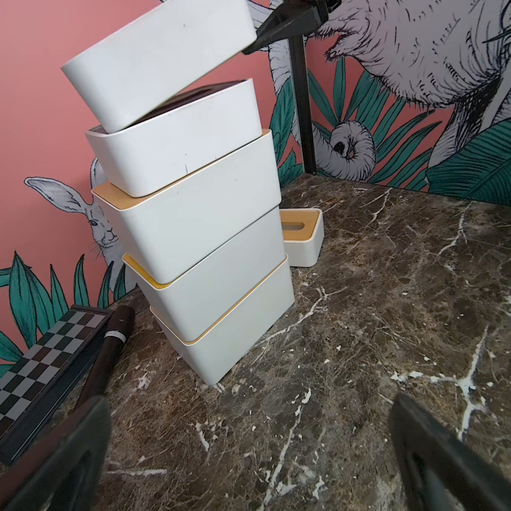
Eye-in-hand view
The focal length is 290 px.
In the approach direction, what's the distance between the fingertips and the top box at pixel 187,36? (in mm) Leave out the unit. 254
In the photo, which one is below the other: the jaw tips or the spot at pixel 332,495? the spot at pixel 332,495
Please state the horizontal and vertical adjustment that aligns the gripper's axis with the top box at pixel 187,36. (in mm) left by 54 and up by 131
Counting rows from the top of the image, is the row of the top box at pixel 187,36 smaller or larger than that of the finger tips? smaller
